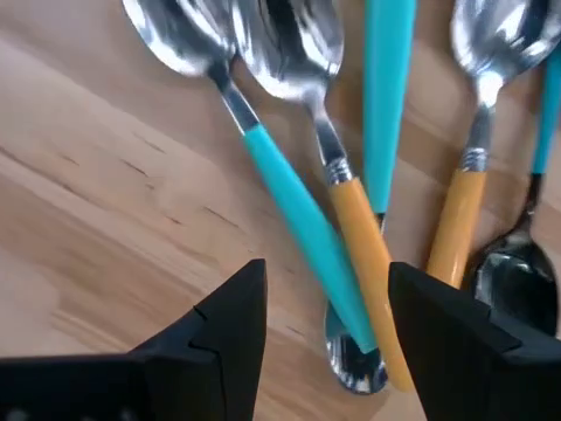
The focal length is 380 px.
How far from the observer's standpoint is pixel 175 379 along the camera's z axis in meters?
0.042

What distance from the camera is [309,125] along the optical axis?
0.159 m

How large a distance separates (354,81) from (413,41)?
0.089 ft

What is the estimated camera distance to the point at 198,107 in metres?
0.162

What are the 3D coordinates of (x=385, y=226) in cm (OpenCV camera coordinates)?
(4.6, 0.7, 16.4)

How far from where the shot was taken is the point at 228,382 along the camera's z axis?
6.4 centimetres

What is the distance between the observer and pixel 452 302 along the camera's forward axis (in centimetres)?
7.6

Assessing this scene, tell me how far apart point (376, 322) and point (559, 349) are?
9.3cm

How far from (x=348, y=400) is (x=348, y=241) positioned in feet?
0.299

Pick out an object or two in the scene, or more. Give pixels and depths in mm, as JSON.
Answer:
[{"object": "orange-handled spoon", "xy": [359, 250], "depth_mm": 145}, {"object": "teal-handled spoon", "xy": [292, 198], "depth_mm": 151}]

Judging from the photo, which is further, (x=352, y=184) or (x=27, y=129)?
(x=27, y=129)

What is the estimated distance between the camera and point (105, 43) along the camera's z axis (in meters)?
0.159

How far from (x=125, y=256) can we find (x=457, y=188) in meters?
0.151

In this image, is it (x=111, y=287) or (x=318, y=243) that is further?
(x=111, y=287)

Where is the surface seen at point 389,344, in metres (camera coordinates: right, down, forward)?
(0.044, 0.053, 0.148)

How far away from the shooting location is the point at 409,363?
0.089m

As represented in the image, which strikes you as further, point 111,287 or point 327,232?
point 111,287

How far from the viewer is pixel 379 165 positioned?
0.478 feet
